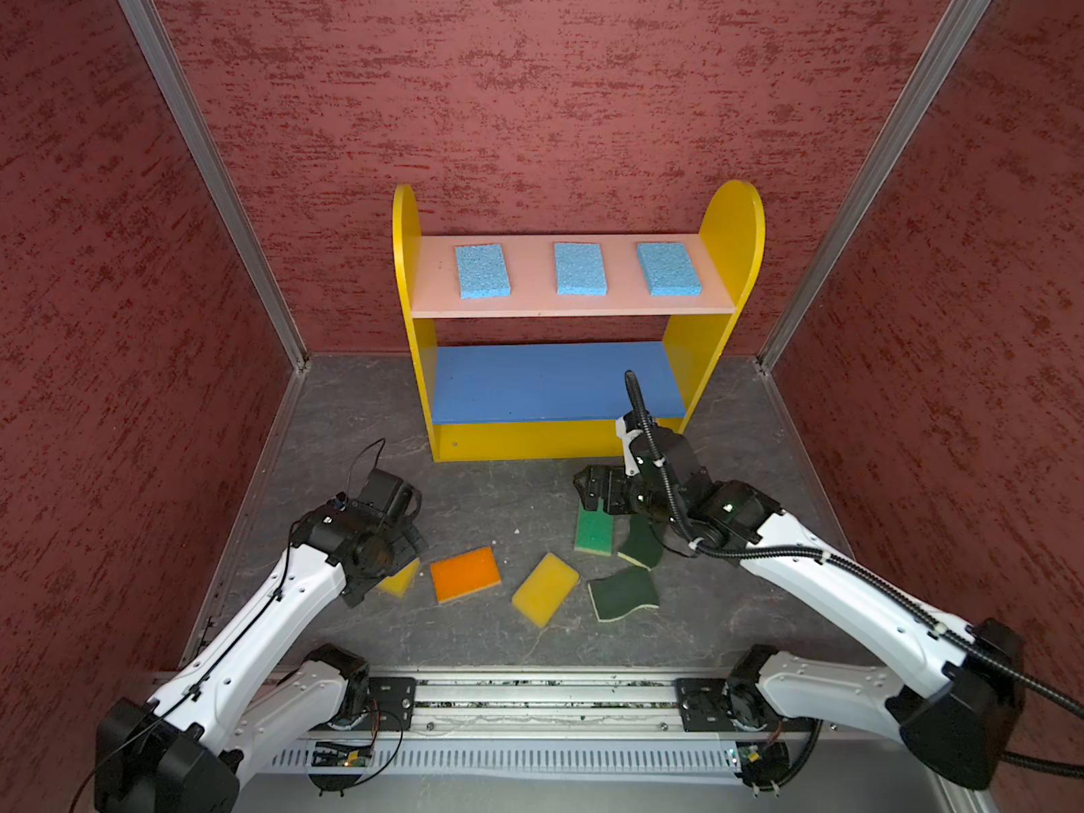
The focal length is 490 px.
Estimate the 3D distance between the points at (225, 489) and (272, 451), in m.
0.15
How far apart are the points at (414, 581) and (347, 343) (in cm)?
65.0
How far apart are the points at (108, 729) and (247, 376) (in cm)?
76.8
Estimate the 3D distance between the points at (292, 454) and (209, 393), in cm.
21.6
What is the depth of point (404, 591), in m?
0.86
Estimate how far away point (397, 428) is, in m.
1.10
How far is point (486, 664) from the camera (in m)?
0.80
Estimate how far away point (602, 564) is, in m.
0.91
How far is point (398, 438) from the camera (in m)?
1.09
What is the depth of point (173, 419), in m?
0.82
